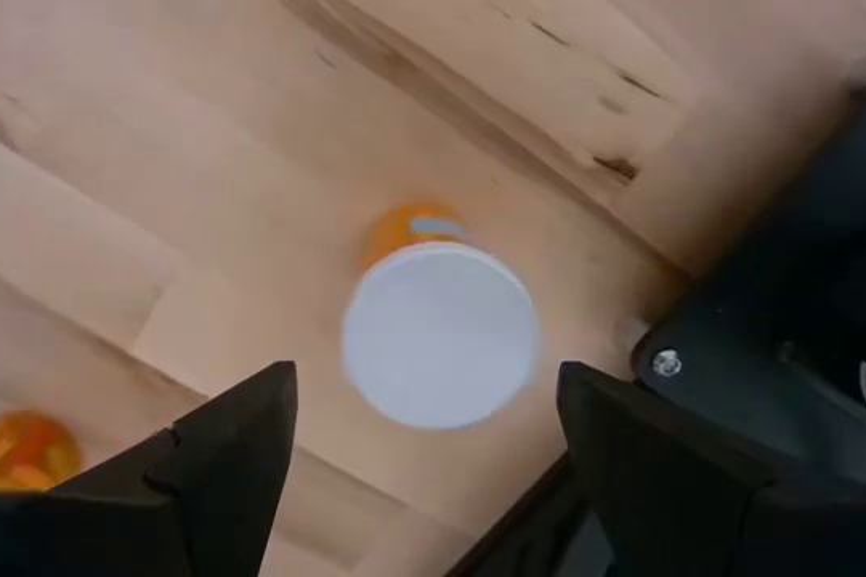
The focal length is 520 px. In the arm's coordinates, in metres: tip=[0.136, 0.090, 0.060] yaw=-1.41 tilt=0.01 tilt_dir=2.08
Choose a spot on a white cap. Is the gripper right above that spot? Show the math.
White cap: at (440, 326)
Spot straight below the gripper: (432, 365)
Error right in the image ≈ 0.001 m
Error up in the image ≈ 0.009 m
Image right, in the arm's axes = (cos(yaw), sin(yaw)) = (cos(-1.41), sin(-1.41)) = (0.160, -0.987)
Image up, in the arm's axes = (-sin(yaw), cos(yaw)) = (0.987, 0.160)
Move = error right × image right + error up × image up = 0.001 × (0.160, -0.987) + 0.009 × (0.987, 0.160) = (0.009, 0.000) m
Target = tip + move = (0.136, 0.090) + (0.009, 0.000) = (0.145, 0.090) m
Distance to move = √(0.009² + 0.000²) = 0.009 m
Lined up (within 0.02 m)? 0.009 < 0.02, so yes
